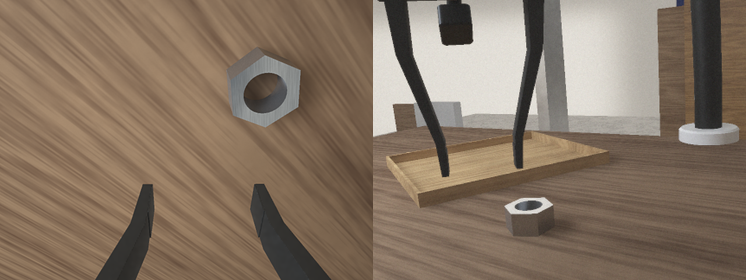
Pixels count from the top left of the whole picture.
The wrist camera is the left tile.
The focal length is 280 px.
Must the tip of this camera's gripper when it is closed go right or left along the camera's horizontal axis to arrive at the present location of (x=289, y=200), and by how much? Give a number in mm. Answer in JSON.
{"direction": "right", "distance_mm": 78}

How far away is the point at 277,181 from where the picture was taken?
21.9cm

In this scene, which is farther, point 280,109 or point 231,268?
point 231,268

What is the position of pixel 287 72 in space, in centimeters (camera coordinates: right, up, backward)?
(5.6, 3.7, -15.2)

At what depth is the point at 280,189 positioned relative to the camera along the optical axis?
0.223 m

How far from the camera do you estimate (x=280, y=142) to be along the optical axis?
0.200 metres

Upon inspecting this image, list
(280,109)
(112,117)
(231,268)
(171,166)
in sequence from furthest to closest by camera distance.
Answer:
(231,268), (171,166), (112,117), (280,109)

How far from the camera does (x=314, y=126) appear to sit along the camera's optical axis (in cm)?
19.3

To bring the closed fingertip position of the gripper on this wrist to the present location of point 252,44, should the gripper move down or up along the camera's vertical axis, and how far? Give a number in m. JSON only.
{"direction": "up", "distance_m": 0.085}

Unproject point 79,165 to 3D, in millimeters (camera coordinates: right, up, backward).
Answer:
(-83, -20, -213)

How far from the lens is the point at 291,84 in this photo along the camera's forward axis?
0.156 meters

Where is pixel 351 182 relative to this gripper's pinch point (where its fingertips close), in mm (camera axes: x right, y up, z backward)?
(123, -5, -81)

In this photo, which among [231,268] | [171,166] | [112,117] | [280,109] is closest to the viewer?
[280,109]

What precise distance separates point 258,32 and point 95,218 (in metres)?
0.197

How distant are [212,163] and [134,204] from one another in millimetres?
77

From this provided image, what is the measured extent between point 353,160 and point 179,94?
5.50 inches

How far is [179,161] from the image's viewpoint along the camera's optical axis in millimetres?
210

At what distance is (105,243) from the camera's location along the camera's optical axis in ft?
0.851

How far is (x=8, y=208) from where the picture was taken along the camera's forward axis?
237 millimetres

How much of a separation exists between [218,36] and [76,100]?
101 millimetres

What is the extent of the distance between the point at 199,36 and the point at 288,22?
0.168 feet

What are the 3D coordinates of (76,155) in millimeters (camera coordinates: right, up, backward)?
(-82, -11, -207)

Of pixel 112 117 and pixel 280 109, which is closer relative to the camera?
pixel 280 109

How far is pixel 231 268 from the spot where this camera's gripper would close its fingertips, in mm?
176

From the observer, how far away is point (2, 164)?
0.213m

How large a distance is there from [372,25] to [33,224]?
0.296 meters

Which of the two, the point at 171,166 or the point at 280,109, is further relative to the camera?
the point at 171,166
